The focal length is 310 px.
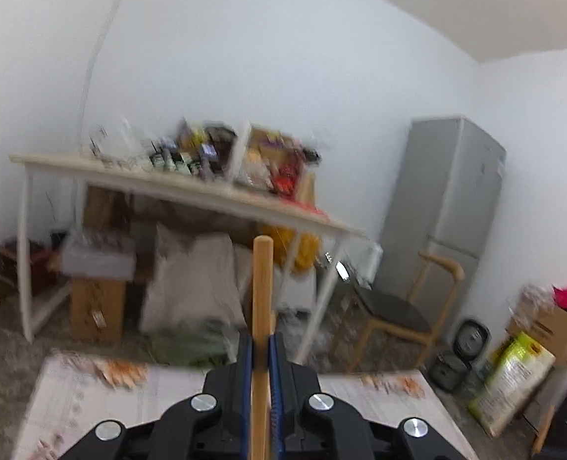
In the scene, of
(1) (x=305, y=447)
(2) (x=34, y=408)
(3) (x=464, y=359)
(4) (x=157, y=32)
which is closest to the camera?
(1) (x=305, y=447)

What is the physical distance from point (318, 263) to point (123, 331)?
133.7 centimetres

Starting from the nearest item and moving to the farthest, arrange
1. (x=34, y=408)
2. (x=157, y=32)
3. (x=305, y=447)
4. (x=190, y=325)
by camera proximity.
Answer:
(x=305, y=447) < (x=34, y=408) < (x=190, y=325) < (x=157, y=32)

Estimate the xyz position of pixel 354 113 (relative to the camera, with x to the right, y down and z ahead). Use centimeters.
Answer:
(55.0, -90.7, 218.3)

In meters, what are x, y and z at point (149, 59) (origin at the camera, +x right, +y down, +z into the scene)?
(-0.922, -1.285, 1.819)

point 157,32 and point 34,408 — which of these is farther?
point 157,32

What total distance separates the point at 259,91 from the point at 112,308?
1.711 metres

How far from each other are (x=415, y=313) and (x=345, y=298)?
2.043 ft

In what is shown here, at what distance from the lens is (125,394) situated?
1.062 ft

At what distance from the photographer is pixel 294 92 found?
207.3 centimetres

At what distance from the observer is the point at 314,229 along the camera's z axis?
3.102 feet

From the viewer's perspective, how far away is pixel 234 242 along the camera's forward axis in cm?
168.4

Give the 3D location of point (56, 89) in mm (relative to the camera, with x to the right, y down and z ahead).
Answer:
(-1391, -973, 1392)

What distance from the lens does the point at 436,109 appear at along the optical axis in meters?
2.304

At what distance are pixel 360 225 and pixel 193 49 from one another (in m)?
1.839

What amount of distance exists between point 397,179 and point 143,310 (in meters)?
2.071

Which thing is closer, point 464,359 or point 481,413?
point 481,413

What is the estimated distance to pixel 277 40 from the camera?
1.972 m

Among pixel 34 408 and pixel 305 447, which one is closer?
pixel 305 447

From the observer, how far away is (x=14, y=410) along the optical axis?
1.712 feet

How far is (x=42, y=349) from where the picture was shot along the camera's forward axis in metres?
0.832

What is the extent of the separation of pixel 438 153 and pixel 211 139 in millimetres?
1522

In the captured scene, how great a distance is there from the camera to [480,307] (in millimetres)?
1917
